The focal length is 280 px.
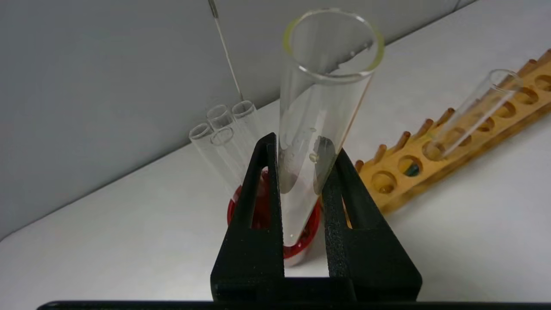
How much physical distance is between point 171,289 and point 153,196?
0.387ft

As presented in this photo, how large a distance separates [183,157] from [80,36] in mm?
192

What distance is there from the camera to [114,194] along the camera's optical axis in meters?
0.373

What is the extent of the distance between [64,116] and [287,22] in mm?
263

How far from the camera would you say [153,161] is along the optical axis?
1.296 ft

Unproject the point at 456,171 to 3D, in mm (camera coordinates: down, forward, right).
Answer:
(23, 336, 224)

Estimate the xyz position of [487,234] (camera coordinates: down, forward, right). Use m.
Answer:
(0.088, 0.298, 0.233)

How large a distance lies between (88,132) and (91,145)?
0.071 ft

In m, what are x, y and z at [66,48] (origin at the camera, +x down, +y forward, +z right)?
(-0.089, 0.236, -0.177)

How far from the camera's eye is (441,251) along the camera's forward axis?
29.5 centimetres

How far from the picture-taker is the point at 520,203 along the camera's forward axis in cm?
31.0

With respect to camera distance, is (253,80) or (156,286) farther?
(253,80)

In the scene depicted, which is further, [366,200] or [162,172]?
[162,172]

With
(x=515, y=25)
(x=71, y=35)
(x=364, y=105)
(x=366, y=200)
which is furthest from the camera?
(x=515, y=25)

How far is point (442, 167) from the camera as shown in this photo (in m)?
0.251

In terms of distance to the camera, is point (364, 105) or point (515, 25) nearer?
point (364, 105)

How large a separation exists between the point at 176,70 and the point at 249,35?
91mm

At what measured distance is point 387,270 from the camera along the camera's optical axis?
0.224 feet

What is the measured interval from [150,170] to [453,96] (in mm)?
436

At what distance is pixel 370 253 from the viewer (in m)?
0.073

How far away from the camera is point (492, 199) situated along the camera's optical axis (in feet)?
1.035

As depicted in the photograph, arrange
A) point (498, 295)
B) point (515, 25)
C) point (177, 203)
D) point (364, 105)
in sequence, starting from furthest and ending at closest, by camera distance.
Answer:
point (515, 25) > point (364, 105) > point (177, 203) > point (498, 295)

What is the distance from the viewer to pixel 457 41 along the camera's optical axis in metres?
0.435
